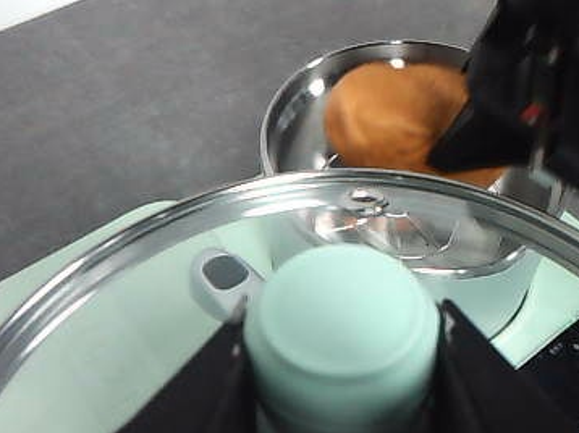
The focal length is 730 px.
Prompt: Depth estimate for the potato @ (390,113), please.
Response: 34.4cm

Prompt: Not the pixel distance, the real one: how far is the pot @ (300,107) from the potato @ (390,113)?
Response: 6.0cm

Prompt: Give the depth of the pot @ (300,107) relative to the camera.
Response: 38.5cm

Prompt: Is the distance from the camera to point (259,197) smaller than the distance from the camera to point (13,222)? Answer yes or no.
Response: yes

